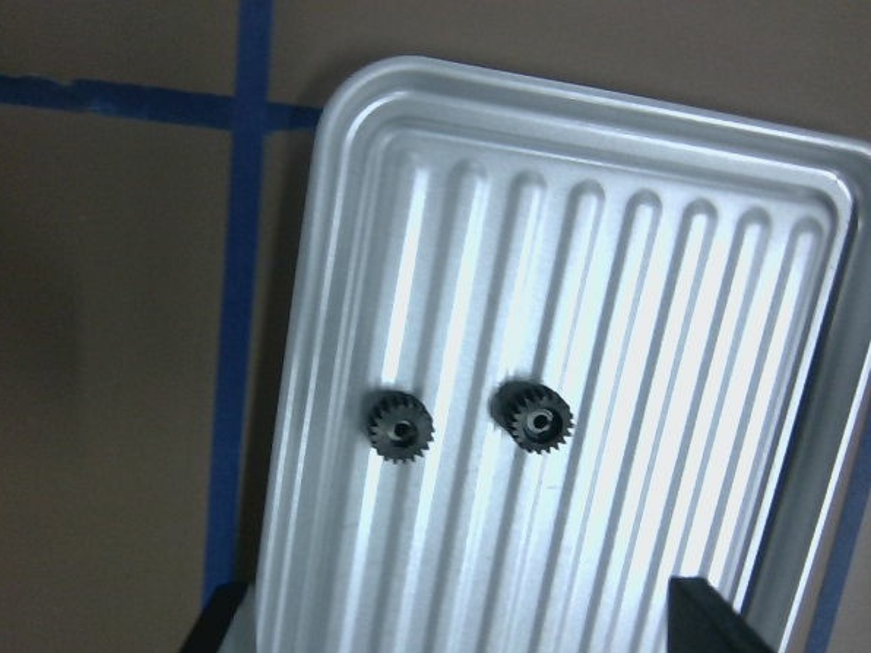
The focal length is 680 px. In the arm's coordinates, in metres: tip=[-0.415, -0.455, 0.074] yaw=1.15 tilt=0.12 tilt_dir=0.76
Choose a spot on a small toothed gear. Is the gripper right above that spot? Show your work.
Small toothed gear: pixel (398, 417)
Spot straight below the gripper: (415, 480)
Error right in the image ≈ -0.006 m
Error up in the image ≈ 0.027 m
Image right, in the arm's axes = (cos(yaw), sin(yaw)) = (cos(1.15), sin(1.15)) = (0.408, 0.913)
Image up, in the arm's axes = (-sin(yaw), cos(yaw)) = (-0.913, 0.408)
Move = error right × image right + error up × image up = -0.006 × (0.408, 0.913) + 0.027 × (-0.913, 0.408) = (-0.027, 0.006) m
Target = tip + move = (-0.415, -0.455) + (-0.027, 0.006) = (-0.442, -0.449) m
Length of the move = √((-0.027)² + 0.006²) = 0.028 m
Lined up (within 0.02 m)? 0.028 ≥ 0.02, so no
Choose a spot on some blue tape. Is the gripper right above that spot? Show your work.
Blue tape: pixel (839, 544)
Spot straight below the gripper: (415, 480)
Error right in the image ≈ 0.166 m
Error up in the image ≈ -0.038 m
Image right, in the arm's axes = (cos(yaw), sin(yaw)) = (cos(1.15), sin(1.15)) = (0.408, 0.913)
Image up, in the arm's axes = (-sin(yaw), cos(yaw)) = (-0.913, 0.408)
Move = error right × image right + error up × image up = 0.166 × (0.408, 0.913) + (-0.038) × (-0.913, 0.408) = (0.102, 0.136) m
Target = tip + move = (-0.415, -0.455) + (0.102, 0.136) = (-0.313, -0.319) m
Length of the move = √(0.102² + 0.136²) = 0.170 m
Lined up (within 0.02 m)? 0.170 ≥ 0.02, so no
